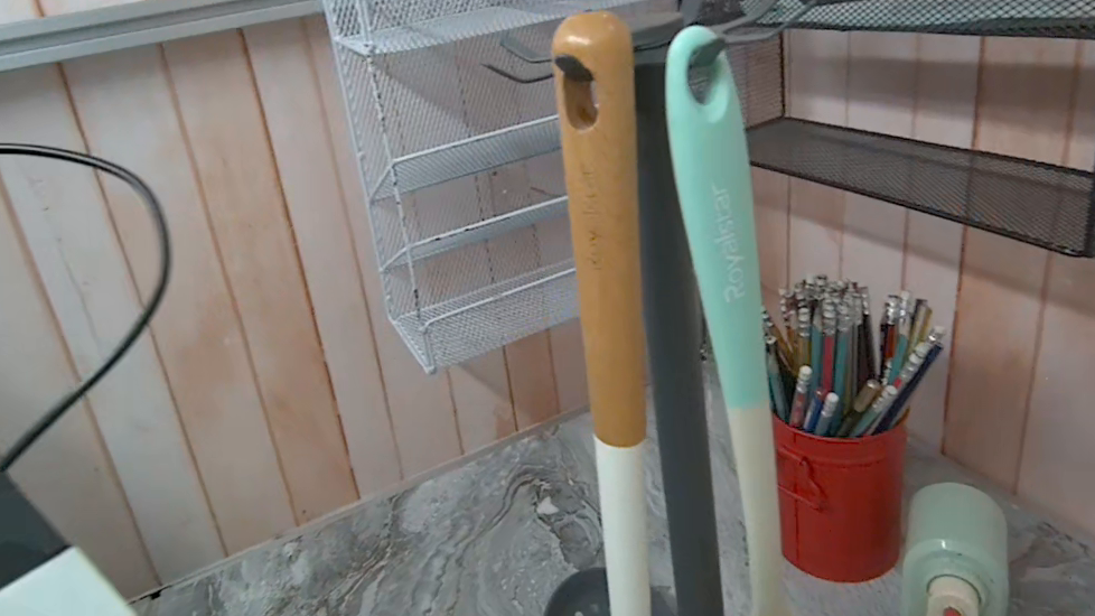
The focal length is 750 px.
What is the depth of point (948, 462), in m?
0.651
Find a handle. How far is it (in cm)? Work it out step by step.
Location: (597, 75)
Edge pixels: (590, 12), (622, 447)
Size in pixels = √((622 - 590)² + (447 - 12)²) = 436 px
Actual size ≈ 12.5 cm
Depth = focal length · actual size / size in pixels = 750 · 12.5 / 436 = 21.5 cm
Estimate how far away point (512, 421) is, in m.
0.848
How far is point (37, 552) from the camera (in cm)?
14.3
